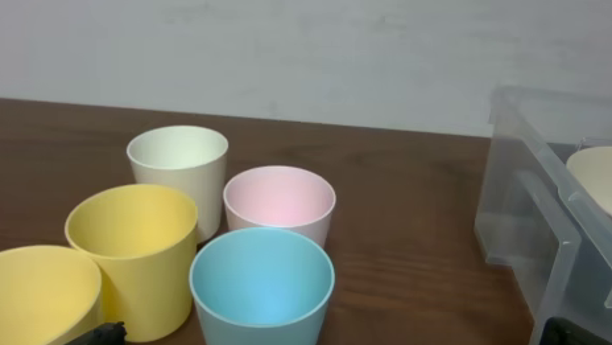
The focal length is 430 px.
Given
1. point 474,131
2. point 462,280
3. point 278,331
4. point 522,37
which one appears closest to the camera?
point 278,331

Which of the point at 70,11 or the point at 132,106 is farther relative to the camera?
the point at 132,106

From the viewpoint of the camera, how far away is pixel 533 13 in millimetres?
527

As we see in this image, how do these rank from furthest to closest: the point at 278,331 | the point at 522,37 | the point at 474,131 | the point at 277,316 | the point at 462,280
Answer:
the point at 474,131, the point at 522,37, the point at 462,280, the point at 277,316, the point at 278,331

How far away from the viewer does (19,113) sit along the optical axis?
1.930ft

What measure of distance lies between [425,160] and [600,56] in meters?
0.27

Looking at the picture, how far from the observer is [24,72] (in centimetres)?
61.2

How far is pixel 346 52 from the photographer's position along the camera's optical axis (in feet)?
1.86

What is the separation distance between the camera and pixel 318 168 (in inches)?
19.80

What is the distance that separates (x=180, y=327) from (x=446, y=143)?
431mm

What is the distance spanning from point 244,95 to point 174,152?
0.794 ft

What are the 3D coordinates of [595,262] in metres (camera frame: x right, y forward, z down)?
(0.148, 0.208, 0.046)

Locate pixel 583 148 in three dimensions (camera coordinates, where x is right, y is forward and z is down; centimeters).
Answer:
(25.2, 37.5, -2.2)

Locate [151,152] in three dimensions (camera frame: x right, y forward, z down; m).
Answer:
(-0.129, 0.367, -0.016)

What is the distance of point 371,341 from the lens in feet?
0.96

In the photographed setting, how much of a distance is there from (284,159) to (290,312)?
0.27 meters

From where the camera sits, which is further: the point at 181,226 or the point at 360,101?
the point at 360,101

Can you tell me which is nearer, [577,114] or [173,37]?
[577,114]

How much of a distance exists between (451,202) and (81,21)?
0.52 m

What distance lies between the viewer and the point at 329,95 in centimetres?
59.6

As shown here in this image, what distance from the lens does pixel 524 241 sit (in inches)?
12.79

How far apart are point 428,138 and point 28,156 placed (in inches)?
19.46

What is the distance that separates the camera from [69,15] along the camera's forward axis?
57.1 cm
